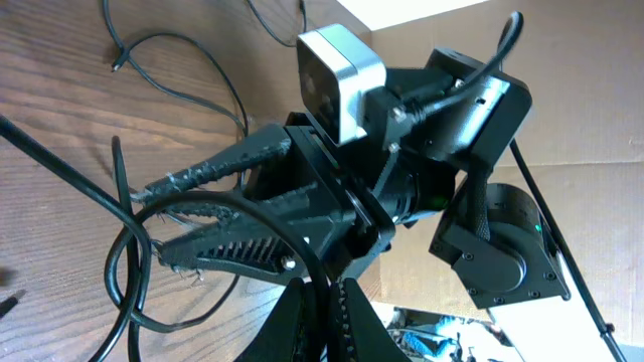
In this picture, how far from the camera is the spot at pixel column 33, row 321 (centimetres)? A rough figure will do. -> 27
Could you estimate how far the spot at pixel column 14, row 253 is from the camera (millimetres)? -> 262
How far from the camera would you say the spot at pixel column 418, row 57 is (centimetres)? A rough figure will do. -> 89
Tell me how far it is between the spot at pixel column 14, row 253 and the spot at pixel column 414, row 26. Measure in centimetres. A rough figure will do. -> 93
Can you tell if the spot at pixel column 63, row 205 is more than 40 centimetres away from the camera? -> no
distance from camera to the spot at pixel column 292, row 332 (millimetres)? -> 64
